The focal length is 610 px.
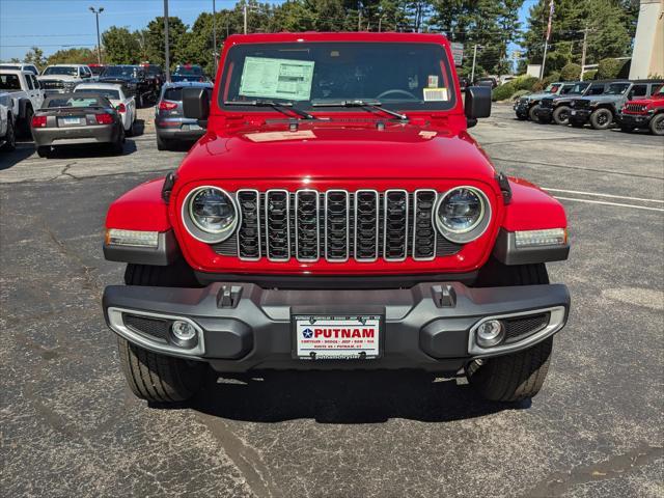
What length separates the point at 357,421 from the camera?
10.3 ft

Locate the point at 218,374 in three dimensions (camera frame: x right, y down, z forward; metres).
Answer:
(-0.68, 0.75, 3.64)

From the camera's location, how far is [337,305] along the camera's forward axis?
2479 millimetres

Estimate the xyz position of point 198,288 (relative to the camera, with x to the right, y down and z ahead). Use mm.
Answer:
(-586, 176, 2674)

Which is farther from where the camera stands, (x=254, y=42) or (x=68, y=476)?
(x=254, y=42)

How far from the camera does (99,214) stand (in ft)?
25.4

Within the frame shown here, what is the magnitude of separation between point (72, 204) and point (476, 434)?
22.8 feet

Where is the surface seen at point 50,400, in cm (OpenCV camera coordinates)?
(-153, 83, 330)

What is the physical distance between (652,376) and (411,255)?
202 cm

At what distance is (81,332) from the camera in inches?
165

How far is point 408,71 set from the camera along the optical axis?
3895mm

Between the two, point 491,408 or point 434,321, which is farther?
point 491,408

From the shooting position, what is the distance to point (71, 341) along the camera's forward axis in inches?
159

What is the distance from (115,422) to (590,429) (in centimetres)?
242

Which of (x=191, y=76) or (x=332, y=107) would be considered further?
(x=191, y=76)

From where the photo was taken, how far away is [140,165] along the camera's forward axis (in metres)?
11.8

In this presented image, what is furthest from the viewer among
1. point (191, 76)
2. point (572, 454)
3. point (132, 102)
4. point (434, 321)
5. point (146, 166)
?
point (191, 76)

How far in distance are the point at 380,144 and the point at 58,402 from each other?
2.20m

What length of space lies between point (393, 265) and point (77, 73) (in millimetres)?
27435

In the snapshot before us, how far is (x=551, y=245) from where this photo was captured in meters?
2.70

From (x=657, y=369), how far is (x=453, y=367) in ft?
5.97

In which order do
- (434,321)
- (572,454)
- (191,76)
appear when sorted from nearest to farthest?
(434,321) → (572,454) → (191,76)

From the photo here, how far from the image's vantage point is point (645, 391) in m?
3.47
